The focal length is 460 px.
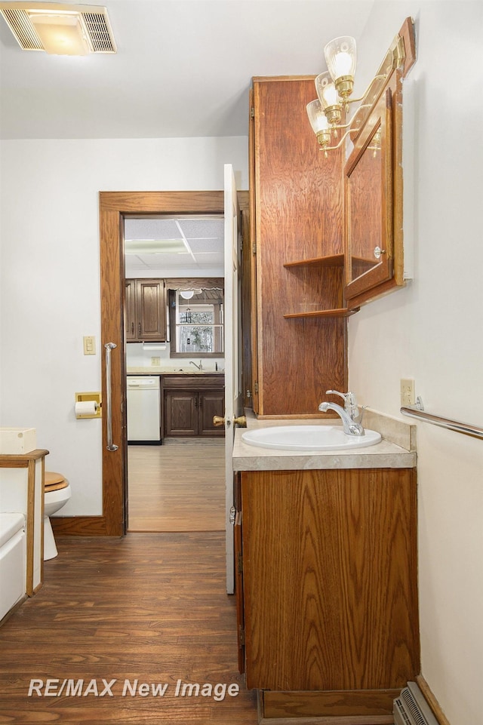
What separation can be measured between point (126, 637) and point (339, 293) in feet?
5.76

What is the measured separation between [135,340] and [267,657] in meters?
5.27

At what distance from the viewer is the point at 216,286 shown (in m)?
6.43

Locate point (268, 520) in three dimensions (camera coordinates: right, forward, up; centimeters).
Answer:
(8, 135, -46)

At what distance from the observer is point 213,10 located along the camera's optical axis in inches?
72.0

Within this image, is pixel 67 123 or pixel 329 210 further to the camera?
pixel 67 123

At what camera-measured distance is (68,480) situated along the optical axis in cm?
291

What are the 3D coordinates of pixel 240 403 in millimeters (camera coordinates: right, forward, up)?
(-6, 2650, -237)

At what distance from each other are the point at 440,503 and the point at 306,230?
1469 mm

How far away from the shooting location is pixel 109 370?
2900 millimetres

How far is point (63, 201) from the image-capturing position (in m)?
2.91

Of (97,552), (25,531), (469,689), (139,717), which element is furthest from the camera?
(97,552)

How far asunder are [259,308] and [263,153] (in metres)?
0.75

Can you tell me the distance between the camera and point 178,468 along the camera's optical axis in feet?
15.4

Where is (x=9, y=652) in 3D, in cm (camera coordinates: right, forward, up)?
(-86, 171, -107)

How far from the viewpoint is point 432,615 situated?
1.28m

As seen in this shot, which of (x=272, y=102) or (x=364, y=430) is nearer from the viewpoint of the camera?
(x=364, y=430)

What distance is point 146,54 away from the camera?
2.11 m

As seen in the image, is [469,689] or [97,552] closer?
[469,689]

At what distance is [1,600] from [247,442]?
1.22m

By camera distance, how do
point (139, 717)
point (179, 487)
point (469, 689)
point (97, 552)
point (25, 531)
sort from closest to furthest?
1. point (469, 689)
2. point (139, 717)
3. point (25, 531)
4. point (97, 552)
5. point (179, 487)

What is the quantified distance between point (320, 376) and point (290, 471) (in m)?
1.01

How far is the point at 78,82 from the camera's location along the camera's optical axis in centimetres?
233
